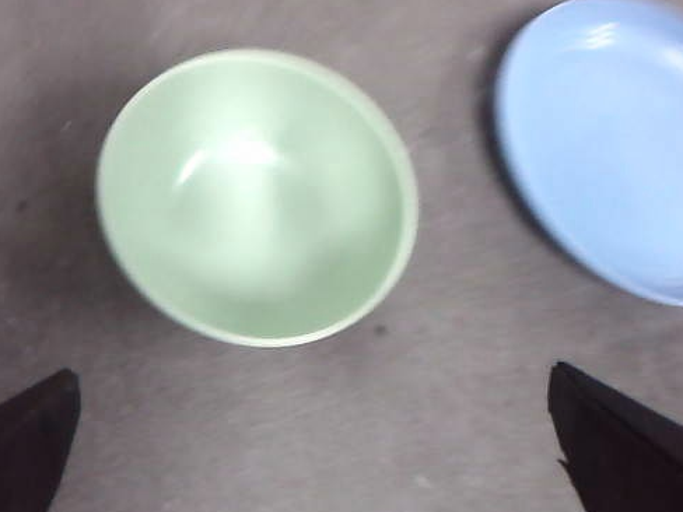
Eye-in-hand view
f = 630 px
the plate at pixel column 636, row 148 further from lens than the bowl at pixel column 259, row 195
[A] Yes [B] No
[A]
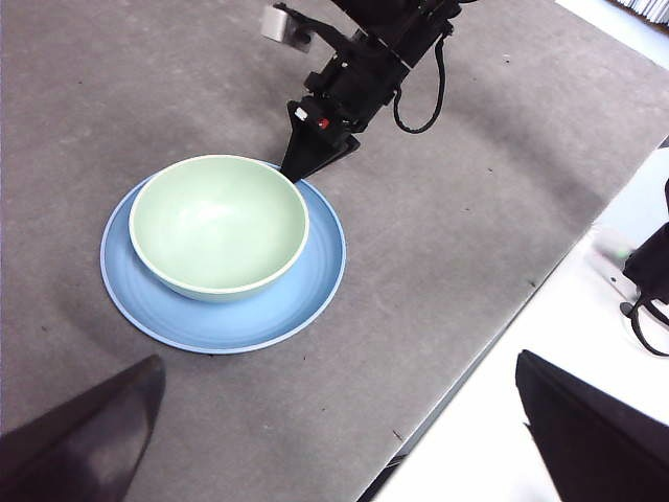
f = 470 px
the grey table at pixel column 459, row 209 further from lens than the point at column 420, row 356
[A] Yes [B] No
[A]
